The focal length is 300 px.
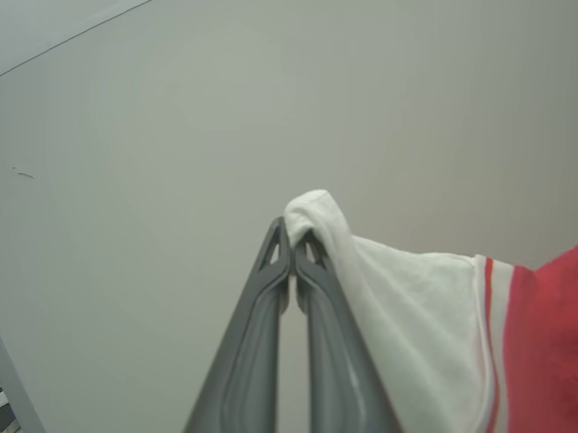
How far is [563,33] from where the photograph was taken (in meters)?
0.40

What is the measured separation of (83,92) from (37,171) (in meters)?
0.13

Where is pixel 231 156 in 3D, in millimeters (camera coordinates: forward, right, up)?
(338, -67, 71)

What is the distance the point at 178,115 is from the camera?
1.099 feet

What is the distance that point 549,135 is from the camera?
42.0 centimetres

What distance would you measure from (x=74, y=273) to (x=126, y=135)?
0.19 m

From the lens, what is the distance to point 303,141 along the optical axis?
0.35 metres

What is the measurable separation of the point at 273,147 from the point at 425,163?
21.4 centimetres

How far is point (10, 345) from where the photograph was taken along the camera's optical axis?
433 millimetres

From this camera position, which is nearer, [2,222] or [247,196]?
[247,196]

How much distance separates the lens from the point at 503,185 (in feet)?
1.39

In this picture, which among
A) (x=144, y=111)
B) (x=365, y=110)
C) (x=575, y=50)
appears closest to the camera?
(x=144, y=111)

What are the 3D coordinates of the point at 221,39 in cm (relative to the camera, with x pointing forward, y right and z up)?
(34.6, -8.2, 21.8)

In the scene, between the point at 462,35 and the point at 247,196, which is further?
the point at 462,35

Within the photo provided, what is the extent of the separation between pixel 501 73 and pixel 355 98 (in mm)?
218

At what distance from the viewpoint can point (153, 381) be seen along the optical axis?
1.176 ft

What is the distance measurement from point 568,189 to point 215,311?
54.2cm

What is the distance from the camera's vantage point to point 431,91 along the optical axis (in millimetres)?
388

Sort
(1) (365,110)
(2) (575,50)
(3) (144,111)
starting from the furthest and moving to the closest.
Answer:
(2) (575,50)
(1) (365,110)
(3) (144,111)

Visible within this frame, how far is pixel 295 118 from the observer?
1.130 ft

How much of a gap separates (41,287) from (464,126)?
2.026ft

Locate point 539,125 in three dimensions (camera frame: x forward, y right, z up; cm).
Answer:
(41.4, 35.9, 13.1)

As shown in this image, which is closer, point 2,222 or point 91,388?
point 91,388
